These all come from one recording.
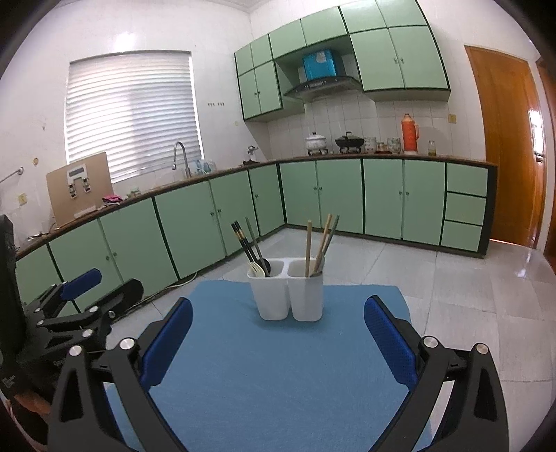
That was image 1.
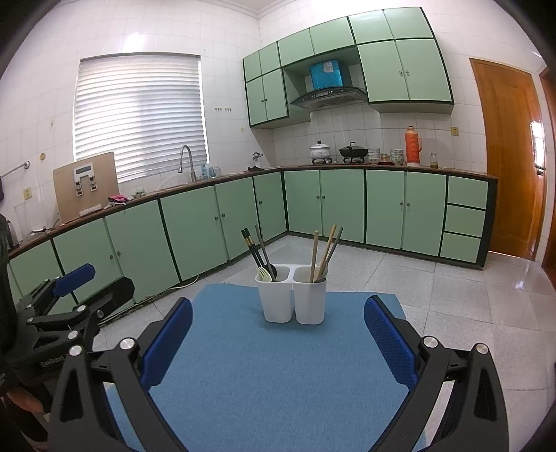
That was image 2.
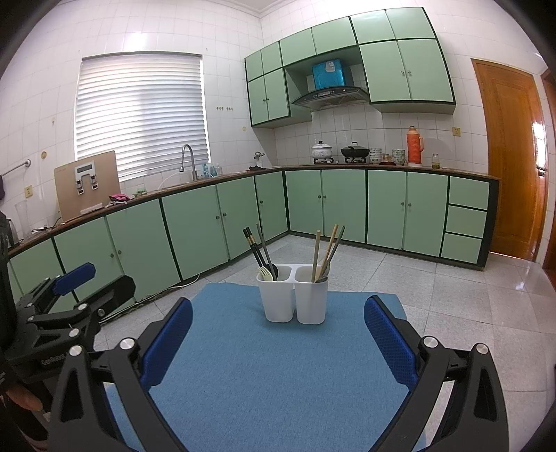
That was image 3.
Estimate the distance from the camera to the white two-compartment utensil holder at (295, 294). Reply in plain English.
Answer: Looks like 44 centimetres.
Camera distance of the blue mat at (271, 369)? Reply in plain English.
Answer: About 35 centimetres from the camera.
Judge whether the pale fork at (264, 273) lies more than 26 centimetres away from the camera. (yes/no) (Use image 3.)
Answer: yes
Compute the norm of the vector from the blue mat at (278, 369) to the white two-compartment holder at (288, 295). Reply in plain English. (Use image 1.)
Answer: It comes to 16 centimetres.
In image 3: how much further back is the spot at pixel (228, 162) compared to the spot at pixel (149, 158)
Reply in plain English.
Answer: Estimated 67 centimetres.
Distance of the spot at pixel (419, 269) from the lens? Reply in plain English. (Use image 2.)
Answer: I'd say 144 centimetres.
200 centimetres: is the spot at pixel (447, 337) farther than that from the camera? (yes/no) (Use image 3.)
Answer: no
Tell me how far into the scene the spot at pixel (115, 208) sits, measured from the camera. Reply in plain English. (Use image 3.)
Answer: It's 111 centimetres away.
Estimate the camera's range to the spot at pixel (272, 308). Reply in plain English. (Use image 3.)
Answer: 46 centimetres, roughly.
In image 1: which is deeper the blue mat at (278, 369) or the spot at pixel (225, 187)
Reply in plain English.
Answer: The spot at pixel (225, 187), by depth.
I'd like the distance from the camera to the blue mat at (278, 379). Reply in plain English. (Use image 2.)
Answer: 33 centimetres or so.
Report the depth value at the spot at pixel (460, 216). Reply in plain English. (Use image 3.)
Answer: Close to 121 centimetres.
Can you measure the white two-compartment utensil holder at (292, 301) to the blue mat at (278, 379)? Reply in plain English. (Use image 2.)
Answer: They're about 18 centimetres apart.
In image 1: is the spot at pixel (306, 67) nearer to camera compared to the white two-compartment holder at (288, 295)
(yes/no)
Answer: no
